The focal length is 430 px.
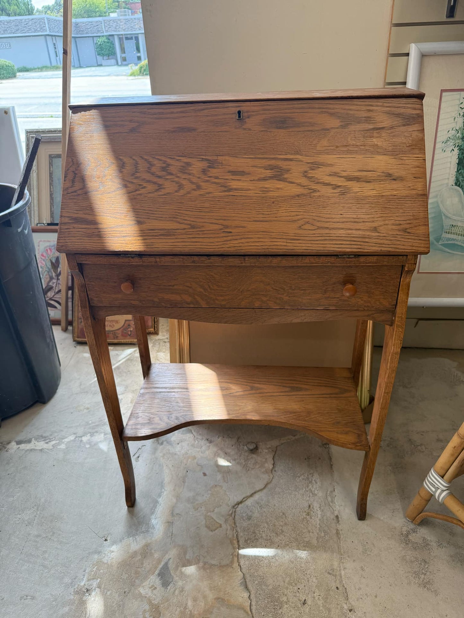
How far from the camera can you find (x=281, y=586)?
145cm

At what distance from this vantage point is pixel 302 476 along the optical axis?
1845 mm

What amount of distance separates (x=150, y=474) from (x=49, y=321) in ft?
3.19

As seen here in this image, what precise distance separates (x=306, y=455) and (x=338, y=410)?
372 millimetres

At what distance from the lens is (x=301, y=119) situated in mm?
1255

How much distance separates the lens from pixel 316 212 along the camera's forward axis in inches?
46.7

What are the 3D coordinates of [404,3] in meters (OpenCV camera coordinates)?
(0.70, -1.24, 1.73)

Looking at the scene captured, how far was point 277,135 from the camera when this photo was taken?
4.11ft

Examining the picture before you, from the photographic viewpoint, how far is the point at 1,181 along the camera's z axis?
9.78ft

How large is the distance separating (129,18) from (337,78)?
5.25ft

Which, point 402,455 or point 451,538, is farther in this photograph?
point 402,455

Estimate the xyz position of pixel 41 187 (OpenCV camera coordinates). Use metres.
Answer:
(-1.24, -0.80, 2.79)

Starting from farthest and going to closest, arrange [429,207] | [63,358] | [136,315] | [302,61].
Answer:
[63,358] → [429,207] → [302,61] → [136,315]

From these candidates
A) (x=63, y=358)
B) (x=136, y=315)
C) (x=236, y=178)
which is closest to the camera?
(x=236, y=178)

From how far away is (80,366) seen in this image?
8.27 feet

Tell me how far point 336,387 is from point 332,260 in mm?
822

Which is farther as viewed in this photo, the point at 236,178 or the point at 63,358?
the point at 63,358

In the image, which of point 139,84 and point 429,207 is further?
point 139,84

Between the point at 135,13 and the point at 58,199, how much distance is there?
1231mm

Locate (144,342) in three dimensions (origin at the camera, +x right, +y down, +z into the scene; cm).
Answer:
(-41, 16, 199)

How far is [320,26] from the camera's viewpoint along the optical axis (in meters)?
1.67

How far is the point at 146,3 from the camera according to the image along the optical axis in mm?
1668

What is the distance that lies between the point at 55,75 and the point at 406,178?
8.45 feet
